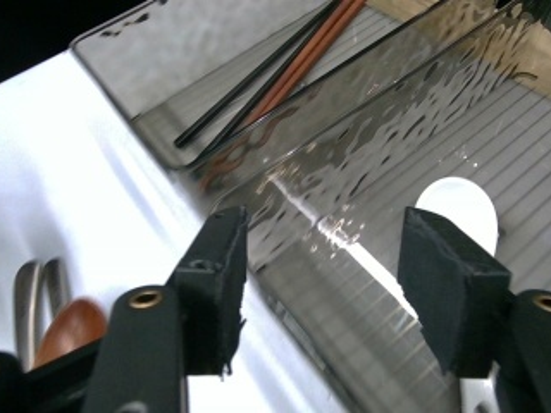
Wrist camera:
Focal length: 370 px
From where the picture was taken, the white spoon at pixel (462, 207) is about 0.199 meters away.
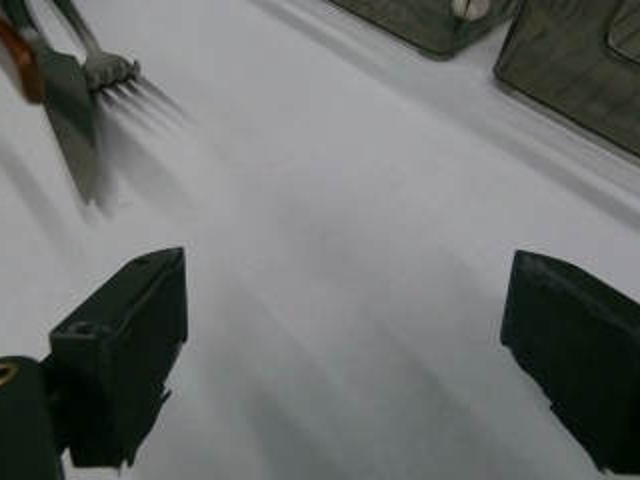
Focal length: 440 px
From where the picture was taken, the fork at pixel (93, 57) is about 0.200 meters away.
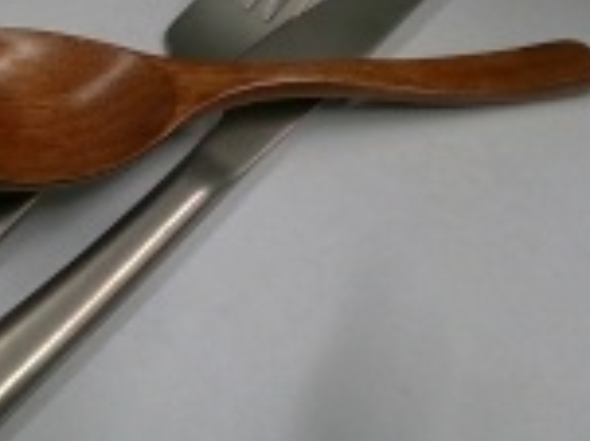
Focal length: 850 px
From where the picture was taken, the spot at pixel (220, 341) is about 0.149 meters away.
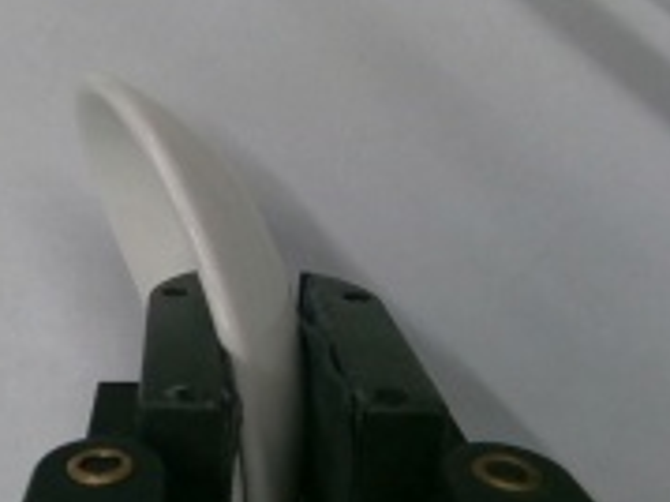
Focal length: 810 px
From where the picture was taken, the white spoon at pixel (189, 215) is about 0.097 meters away.
